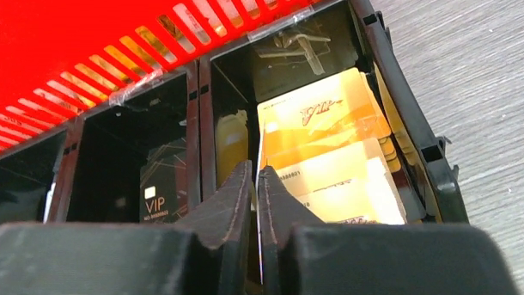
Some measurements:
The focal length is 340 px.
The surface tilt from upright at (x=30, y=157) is 1 degree.
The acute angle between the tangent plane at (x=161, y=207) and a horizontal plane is 4 degrees.
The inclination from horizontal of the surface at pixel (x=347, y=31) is 89 degrees.
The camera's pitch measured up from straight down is 37 degrees.
